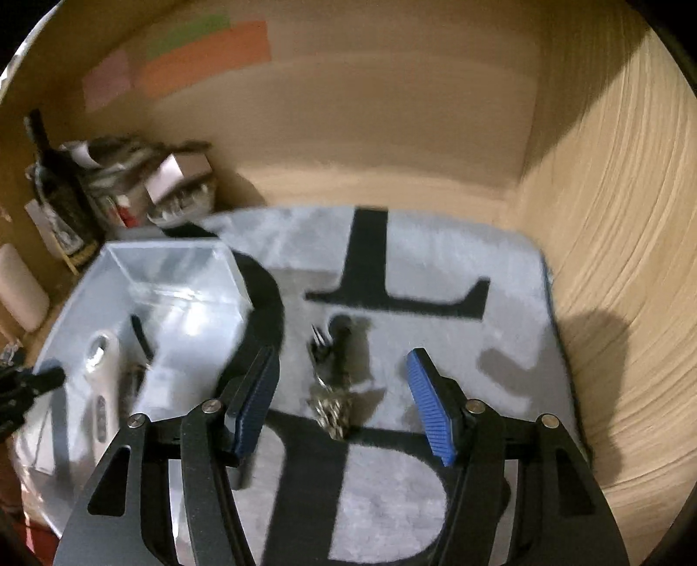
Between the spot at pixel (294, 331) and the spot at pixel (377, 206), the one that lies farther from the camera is the spot at pixel (377, 206).
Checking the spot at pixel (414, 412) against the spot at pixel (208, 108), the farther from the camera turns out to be the spot at pixel (208, 108).
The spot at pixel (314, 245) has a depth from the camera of 285 millimeters.
